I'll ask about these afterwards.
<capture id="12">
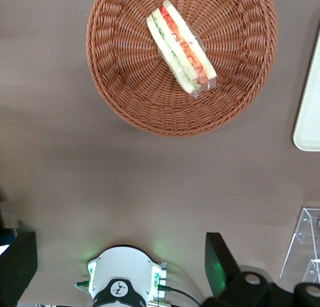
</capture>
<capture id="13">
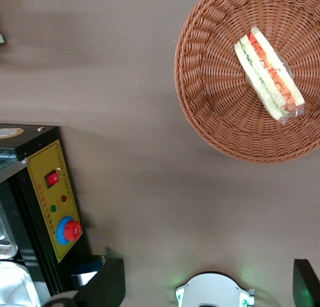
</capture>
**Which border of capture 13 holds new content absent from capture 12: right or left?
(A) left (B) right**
A

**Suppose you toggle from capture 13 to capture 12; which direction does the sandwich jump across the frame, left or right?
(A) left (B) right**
A

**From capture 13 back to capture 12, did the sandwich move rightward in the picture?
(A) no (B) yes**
A

